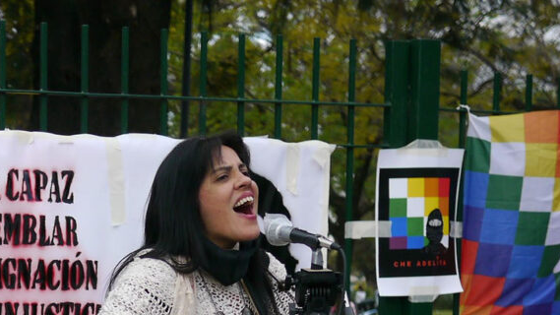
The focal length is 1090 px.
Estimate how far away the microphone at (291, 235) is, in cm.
302.6
